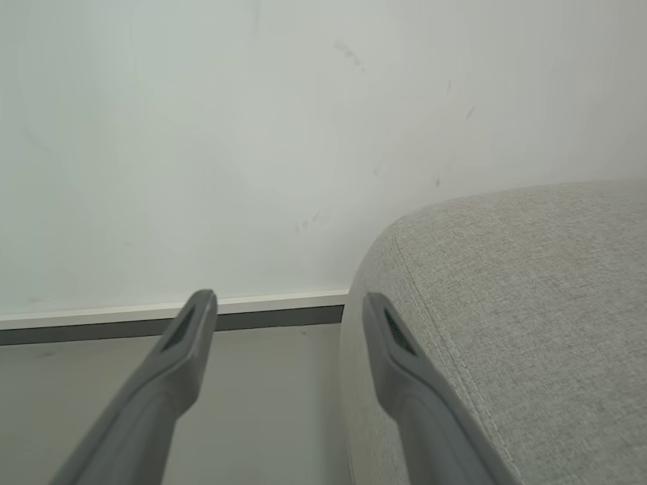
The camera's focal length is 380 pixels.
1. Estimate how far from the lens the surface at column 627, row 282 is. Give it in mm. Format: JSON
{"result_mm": 192}
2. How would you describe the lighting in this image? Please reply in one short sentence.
The lighting is soft and fairly even, without harsh shadows.
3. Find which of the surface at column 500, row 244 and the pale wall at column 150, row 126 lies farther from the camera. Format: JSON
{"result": "pale wall at column 150, row 126"}
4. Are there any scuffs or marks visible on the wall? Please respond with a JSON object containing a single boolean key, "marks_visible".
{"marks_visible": true}
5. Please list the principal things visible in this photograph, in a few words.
Gripper fingers, grey upholstered furniture, wall, baseboard, floor.
